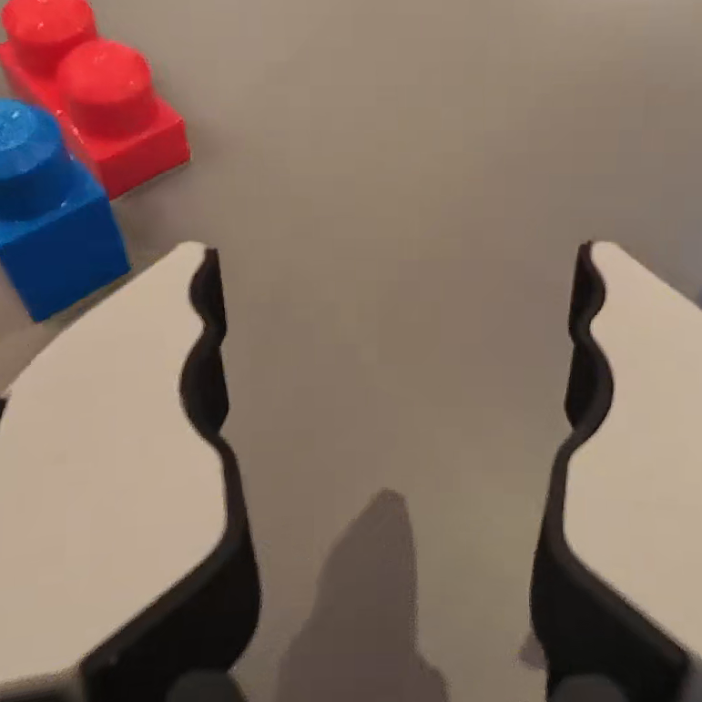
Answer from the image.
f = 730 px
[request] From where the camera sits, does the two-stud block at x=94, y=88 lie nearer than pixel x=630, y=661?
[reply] no
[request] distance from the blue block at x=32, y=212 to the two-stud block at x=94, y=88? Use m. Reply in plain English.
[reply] The blue block at x=32, y=212 and the two-stud block at x=94, y=88 are 0.050 m apart.
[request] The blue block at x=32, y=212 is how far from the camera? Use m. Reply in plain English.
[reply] The estimated depth of the blue block at x=32, y=212 from the camera is 0.190 m.
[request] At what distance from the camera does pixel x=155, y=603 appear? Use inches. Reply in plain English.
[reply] In this image, the depth of pixel x=155, y=603 is roughly 2.7 in.
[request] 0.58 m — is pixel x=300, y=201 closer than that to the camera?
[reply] yes
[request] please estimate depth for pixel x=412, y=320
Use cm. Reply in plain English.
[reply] Relative to the camera, pixel x=412, y=320 sits at a depth of 22.9 cm.
